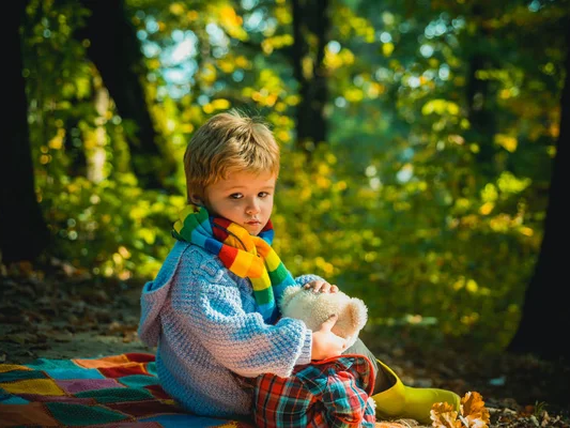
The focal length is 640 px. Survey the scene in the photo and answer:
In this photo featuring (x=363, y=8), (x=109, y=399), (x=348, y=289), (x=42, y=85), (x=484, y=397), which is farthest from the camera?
(x=363, y=8)

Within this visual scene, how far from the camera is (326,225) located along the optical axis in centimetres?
946

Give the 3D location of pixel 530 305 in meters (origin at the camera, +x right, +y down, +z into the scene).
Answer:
(2.06, 0.77, 5.34)

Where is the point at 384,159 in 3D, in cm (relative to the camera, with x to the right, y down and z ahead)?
(136, -74, 874)

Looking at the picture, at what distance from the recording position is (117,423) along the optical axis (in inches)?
99.7

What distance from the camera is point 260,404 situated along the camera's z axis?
101 inches

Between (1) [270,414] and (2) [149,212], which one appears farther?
(2) [149,212]

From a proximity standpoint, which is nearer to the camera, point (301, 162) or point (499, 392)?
point (499, 392)

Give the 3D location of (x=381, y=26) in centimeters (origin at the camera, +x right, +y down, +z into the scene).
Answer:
(504, -983, 3337)

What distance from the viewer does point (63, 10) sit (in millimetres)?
5715

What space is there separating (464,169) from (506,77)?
7.82 ft

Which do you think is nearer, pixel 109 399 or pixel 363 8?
pixel 109 399

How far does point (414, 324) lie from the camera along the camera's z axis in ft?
25.6

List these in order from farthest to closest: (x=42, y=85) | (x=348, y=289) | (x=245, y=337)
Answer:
1. (x=348, y=289)
2. (x=42, y=85)
3. (x=245, y=337)

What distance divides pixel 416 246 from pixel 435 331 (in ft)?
3.54

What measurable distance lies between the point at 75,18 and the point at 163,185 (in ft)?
7.47

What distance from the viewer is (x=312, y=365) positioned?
2.53 meters

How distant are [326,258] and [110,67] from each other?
12.8ft

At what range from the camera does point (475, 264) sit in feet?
23.9

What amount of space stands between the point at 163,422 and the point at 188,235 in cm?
77

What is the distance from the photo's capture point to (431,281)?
7.51 metres

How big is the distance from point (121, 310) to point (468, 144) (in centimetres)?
428

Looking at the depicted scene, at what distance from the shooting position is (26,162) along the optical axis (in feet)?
17.4
